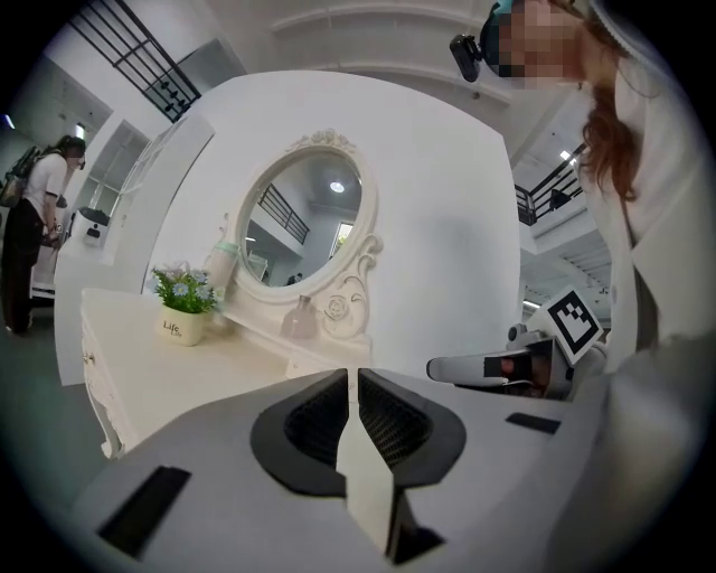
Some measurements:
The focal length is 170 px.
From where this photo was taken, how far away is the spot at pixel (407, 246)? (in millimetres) Its depth is about 508 mm.
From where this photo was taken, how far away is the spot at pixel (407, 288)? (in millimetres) Its depth is about 491 mm.
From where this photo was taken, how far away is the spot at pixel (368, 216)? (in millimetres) Its depth is about 484 mm.
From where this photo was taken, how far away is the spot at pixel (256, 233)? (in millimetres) Its depth is about 595 mm.
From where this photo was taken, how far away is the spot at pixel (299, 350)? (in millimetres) Its depth is about 327 mm.
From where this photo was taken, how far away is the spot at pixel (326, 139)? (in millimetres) Its depth is about 539 mm.
